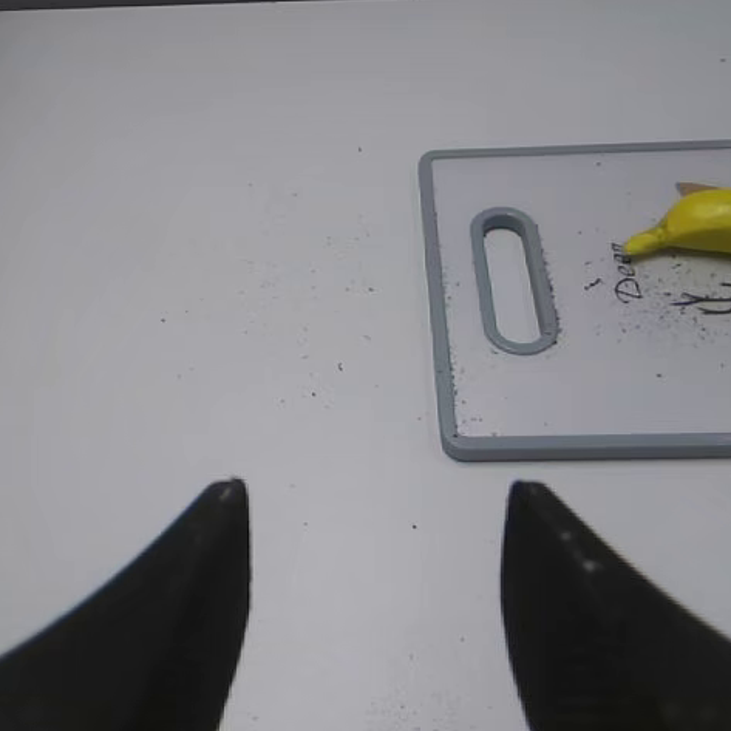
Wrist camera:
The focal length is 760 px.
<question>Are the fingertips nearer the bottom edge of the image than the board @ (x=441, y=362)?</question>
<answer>yes</answer>
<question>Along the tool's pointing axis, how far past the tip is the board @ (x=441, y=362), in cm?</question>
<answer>27.0</answer>
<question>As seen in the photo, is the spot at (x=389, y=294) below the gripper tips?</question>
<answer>no</answer>
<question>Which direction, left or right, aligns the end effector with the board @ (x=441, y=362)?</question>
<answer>right</answer>
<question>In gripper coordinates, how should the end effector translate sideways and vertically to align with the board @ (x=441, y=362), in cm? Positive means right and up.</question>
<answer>3.8, -8.0</answer>
